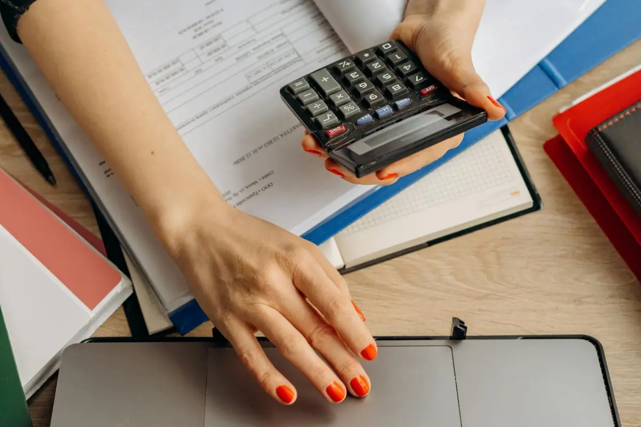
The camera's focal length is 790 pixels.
Quick question, how long is the calculator display screen located at (407, 130), in cm? No need to be exact. Format: JSON

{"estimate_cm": 7}

